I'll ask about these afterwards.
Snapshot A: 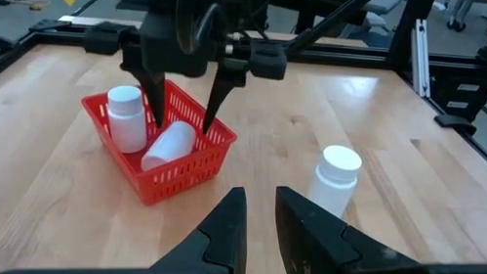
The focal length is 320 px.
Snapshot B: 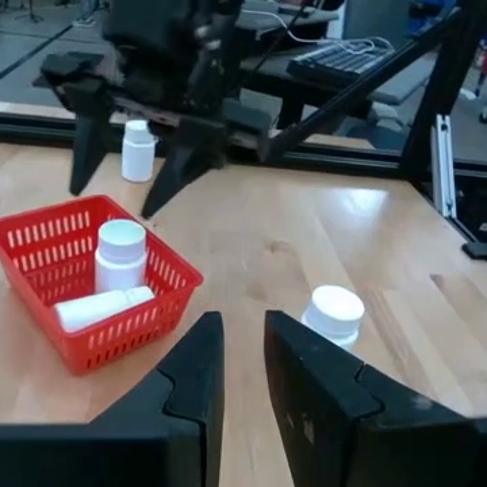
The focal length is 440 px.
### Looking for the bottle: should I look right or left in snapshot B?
left

